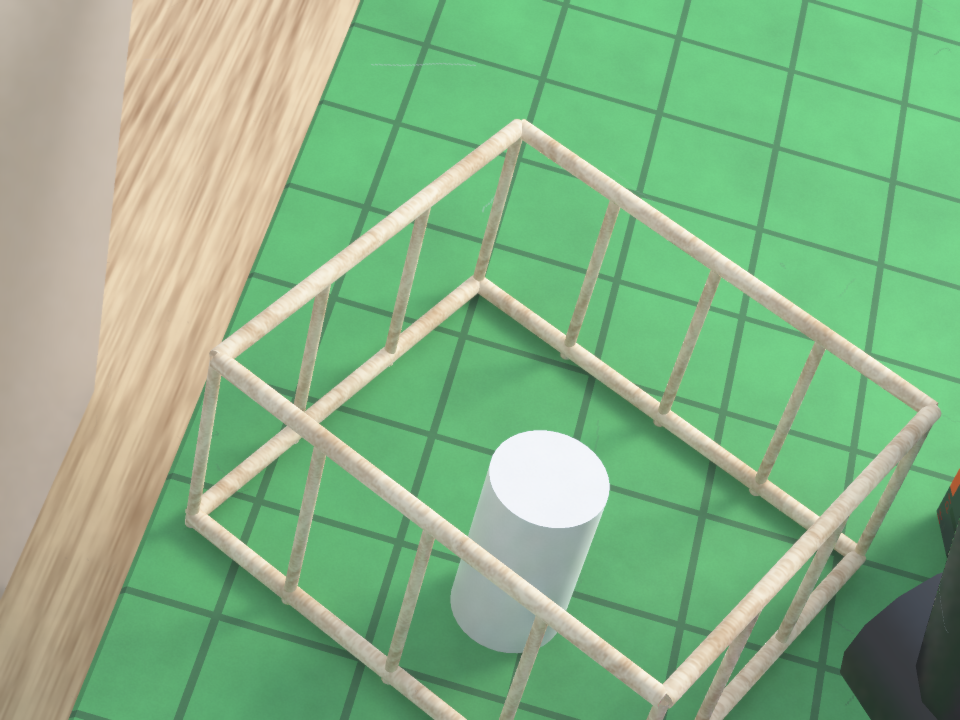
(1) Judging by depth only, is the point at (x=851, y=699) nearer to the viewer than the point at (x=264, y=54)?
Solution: yes
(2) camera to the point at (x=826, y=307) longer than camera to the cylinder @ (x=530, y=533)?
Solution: yes
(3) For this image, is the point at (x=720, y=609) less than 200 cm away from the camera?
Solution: yes
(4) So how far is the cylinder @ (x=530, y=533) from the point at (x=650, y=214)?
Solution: 14.1 cm
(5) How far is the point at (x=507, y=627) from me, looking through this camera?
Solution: 83.6 cm
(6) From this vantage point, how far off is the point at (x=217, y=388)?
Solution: 80.0 cm
